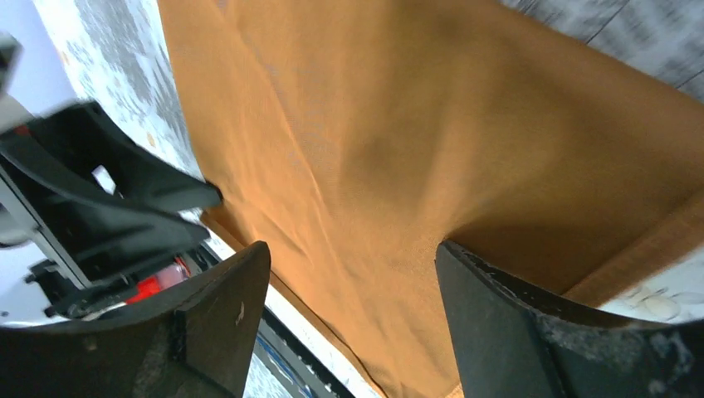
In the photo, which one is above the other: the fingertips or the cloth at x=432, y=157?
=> the cloth at x=432, y=157
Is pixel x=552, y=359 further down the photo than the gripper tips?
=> yes
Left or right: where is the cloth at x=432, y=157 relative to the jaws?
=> right
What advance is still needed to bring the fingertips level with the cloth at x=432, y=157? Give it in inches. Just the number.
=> 0.7
